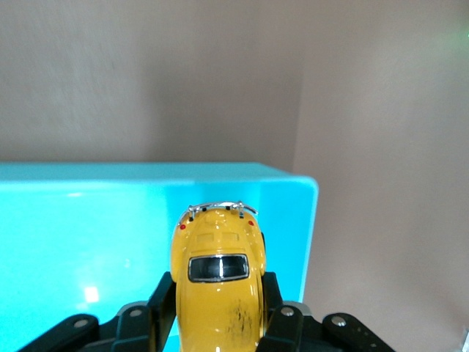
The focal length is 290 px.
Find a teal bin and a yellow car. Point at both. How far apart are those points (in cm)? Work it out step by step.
Teal bin: at (86, 229), depth ≈ 28.0 cm
Yellow car: at (217, 248), depth ≈ 13.4 cm
Difference in the image plane ≈ 14.1 cm
Depth difference = 28.0 − 13.4 = 14.6 cm
Distance = √(difference in the image plane² + depth difference²) = √(14.1² + 14.6²) = 20.3 cm
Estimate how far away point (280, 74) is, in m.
0.31
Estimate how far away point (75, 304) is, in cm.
29.7
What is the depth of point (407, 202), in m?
0.42
